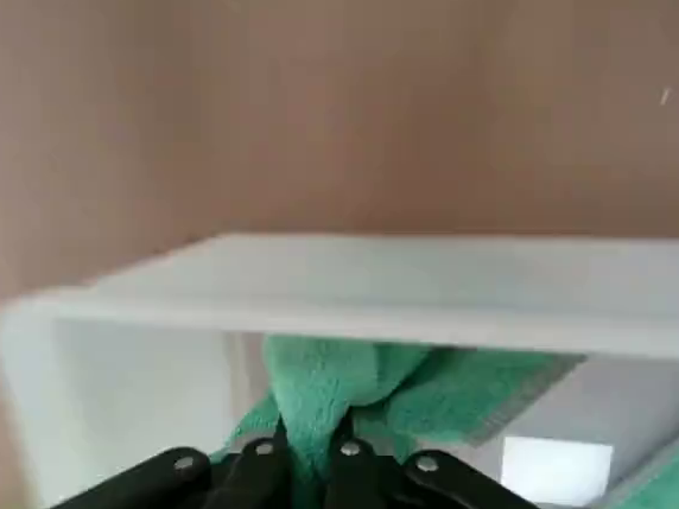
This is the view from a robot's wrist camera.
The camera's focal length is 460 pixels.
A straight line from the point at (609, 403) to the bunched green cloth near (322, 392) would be 5.7 in long.
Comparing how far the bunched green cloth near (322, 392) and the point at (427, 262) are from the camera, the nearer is the bunched green cloth near (322, 392).
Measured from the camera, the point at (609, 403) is 7.7 in away.
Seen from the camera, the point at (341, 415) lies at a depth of 4.9 in.
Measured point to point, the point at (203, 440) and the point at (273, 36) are 8.1 in apart.
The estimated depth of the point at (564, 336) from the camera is 5.8 in.
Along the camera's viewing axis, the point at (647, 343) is 6.3 in out.
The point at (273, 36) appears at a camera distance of 7.1 in.
